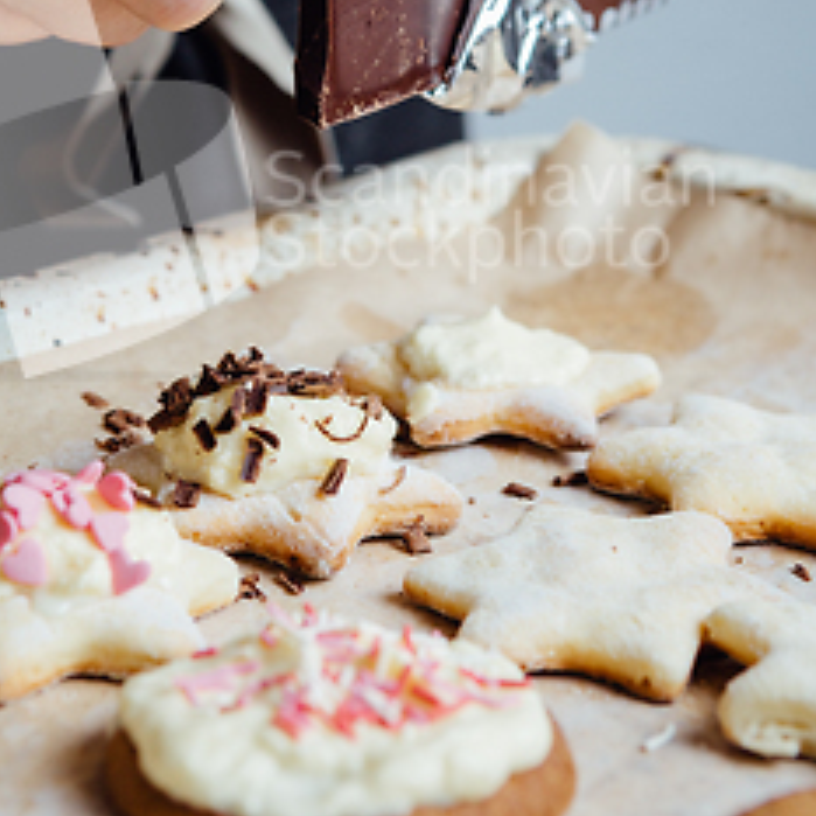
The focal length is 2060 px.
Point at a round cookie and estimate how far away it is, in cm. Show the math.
Pixel: (337, 754)
Edges: (110, 747), (569, 758)
Apparent span = sqrt((569 - 110)^2 + (758 - 747)^2) = 459 px
Physical span: about 6.6 cm
Distance from the camera = focal length * physical span / apparent span = 2060 * 6.6 / 459 = 29.6 cm
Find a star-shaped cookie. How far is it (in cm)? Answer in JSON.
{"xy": [54, 583], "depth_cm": 33.8}
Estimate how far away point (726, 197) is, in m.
0.520
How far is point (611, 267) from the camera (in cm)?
51.0
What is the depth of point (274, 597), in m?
0.365
